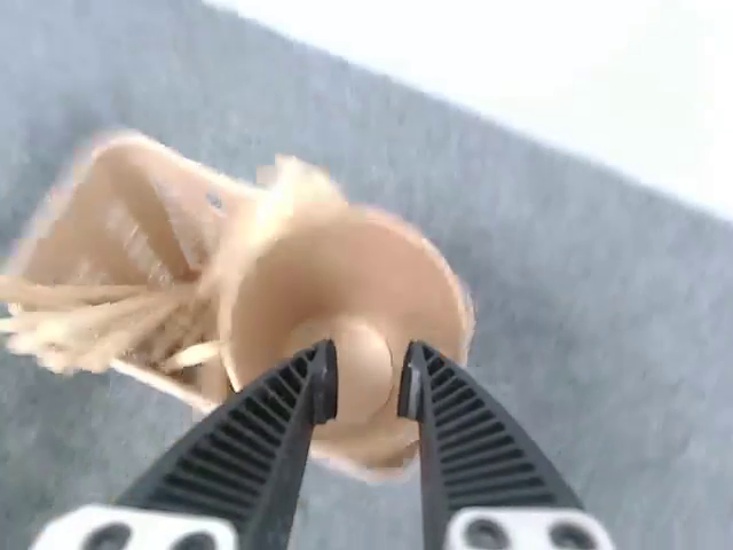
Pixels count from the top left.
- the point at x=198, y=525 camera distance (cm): 7.2
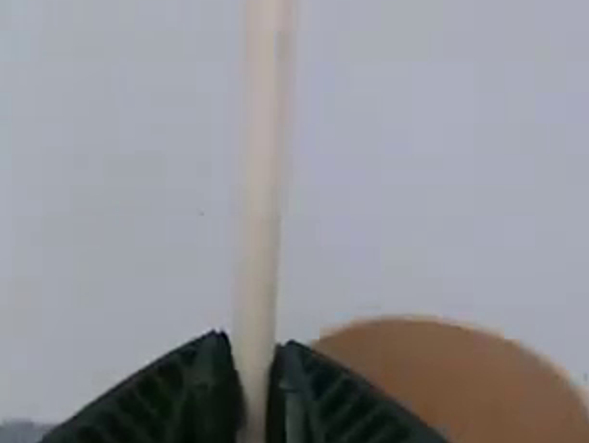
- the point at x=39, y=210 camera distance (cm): 40.9
